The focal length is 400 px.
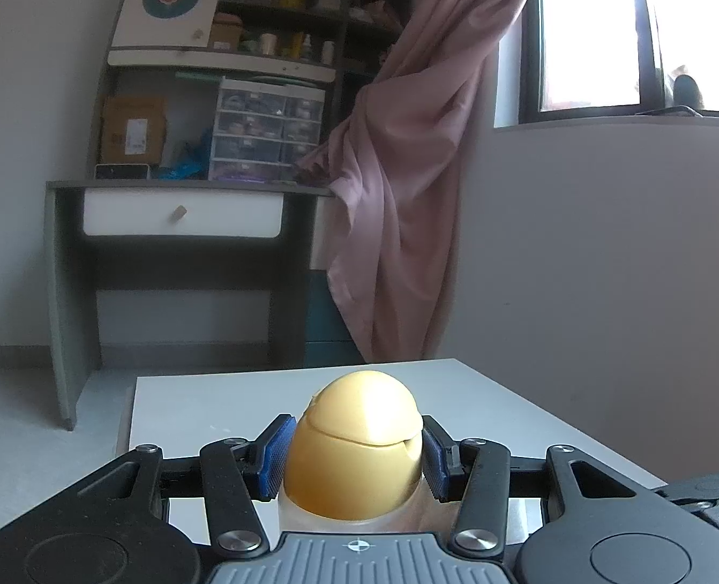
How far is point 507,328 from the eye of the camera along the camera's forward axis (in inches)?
40.78

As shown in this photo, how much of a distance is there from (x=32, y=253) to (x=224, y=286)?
870 mm

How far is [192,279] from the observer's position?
1558 mm

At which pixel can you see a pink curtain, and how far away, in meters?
(403, 171), 1.229 meters

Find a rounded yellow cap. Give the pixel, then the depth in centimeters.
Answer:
(357, 463), 9.8 centimeters

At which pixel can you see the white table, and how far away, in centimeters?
(499, 412), 44.1 centimeters

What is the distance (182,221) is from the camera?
1.060m

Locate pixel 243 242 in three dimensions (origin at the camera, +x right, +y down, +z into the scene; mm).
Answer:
(-341, -150, 1166)

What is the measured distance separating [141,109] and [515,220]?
4.332 ft

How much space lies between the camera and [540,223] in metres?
0.946

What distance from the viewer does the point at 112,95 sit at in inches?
48.04

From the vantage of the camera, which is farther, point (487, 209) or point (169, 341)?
point (169, 341)

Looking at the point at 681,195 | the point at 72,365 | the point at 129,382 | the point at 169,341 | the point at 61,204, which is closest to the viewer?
the point at 681,195

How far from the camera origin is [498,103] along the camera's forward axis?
107.7 centimetres

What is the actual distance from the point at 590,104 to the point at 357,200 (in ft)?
2.431

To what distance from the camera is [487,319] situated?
110.5cm

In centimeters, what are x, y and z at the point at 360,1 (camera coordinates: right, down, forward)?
(0.3, -125.1, 141.4)

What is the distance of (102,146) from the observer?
1.203 meters

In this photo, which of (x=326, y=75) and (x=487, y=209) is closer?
(x=487, y=209)

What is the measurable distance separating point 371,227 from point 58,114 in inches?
53.19

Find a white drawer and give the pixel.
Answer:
[183, 219]
